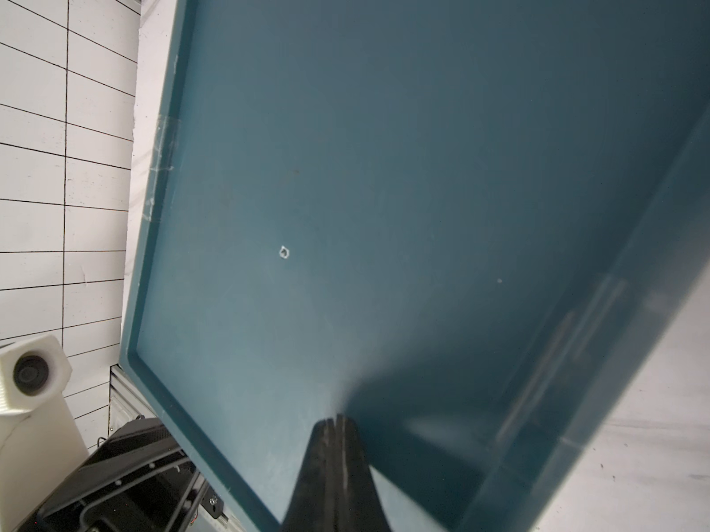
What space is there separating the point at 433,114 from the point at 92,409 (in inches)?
34.03

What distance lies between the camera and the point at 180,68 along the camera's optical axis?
0.424 feet

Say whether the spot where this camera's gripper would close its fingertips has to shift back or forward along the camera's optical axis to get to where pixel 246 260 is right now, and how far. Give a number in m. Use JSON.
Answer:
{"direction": "forward", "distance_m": 0.020}

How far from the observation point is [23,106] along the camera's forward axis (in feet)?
1.454

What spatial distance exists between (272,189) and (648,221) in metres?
0.099

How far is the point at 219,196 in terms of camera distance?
121 mm

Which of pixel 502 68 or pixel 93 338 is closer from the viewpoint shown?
pixel 502 68

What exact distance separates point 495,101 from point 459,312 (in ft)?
0.152

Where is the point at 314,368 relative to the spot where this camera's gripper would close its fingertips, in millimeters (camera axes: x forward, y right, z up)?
(5, -8, 19)

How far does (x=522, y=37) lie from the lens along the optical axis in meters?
0.066

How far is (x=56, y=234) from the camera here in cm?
50.8

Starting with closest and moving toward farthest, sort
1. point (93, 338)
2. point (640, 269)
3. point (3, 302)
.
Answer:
point (640, 269) → point (3, 302) → point (93, 338)

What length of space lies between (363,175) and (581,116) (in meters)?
0.050

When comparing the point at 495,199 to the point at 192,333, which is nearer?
the point at 495,199

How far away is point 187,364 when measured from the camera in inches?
5.30

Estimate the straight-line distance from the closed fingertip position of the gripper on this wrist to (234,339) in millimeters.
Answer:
55

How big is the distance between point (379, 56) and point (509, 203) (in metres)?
0.053

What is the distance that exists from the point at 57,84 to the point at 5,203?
20.4 cm

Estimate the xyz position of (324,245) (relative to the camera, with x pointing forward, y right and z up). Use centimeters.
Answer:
(9.7, -1.0, 0.6)

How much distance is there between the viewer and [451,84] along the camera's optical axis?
75 mm

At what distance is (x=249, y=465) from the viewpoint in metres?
0.115

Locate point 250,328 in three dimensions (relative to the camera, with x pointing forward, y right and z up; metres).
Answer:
(0.114, -0.041, -0.023)

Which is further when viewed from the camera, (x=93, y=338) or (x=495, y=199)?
(x=93, y=338)

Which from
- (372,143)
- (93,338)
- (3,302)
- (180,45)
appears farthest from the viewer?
(93,338)

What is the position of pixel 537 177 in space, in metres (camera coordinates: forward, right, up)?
(0.066, 0.038, 0.017)

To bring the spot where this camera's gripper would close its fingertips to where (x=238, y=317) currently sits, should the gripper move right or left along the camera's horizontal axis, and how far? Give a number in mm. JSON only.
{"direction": "left", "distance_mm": 42}

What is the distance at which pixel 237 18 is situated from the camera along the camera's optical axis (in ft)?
0.375
